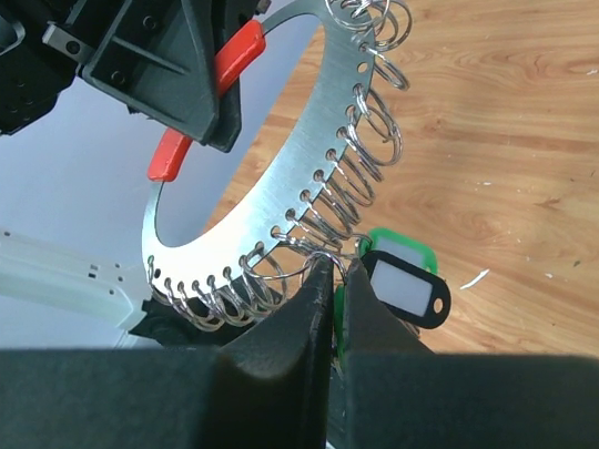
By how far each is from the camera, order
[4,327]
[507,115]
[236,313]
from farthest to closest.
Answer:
[4,327]
[507,115]
[236,313]

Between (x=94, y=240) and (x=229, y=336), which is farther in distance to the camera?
(x=94, y=240)

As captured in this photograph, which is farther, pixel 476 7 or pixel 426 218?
pixel 476 7

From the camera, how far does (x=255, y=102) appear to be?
3.034 ft

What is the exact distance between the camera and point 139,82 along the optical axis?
228 mm

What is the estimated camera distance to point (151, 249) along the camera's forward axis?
0.202m

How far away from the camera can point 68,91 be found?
0.777 metres

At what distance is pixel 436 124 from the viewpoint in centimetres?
56.9

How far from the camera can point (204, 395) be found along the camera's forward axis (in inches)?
1.40

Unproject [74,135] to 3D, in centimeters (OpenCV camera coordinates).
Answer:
(-35.1, -14.1, 79.7)

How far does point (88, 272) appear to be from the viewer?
537mm

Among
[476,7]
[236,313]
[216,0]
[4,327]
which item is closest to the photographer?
[236,313]

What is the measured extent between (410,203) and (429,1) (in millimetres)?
352

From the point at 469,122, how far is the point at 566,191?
0.158m

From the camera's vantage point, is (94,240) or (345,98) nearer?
(345,98)

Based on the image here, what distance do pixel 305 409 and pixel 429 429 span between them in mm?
35

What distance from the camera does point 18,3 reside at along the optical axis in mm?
289

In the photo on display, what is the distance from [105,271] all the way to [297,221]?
446 millimetres

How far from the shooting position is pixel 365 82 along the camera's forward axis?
0.155m

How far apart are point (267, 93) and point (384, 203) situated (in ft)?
1.478

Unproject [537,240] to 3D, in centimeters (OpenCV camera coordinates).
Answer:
(21.8, 1.5, 41.3)

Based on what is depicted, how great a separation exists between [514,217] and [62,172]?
685mm

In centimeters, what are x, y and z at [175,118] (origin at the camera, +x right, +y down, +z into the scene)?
(-5.0, -4.4, 20.3)
